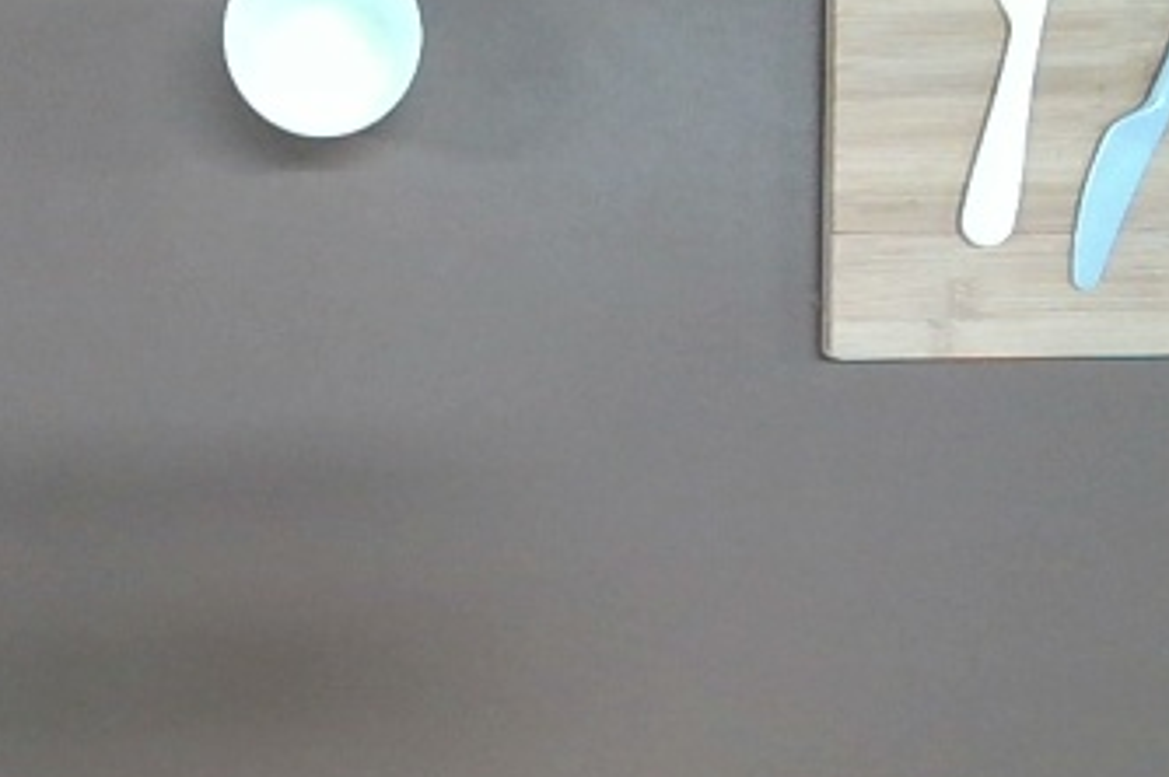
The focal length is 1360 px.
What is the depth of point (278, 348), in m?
0.617
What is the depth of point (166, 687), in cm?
64.0
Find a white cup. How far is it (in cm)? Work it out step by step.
Position in the image: (320, 26)
Opposite edges: (225, 36), (421, 36)
Apparent size = 421 - 225 = 196 px
Actual size ≈ 7.8 cm
Distance = focal length · actual size / apparent size = 1360 · 7.8 / 196 = 54.1 cm
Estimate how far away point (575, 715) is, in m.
0.635
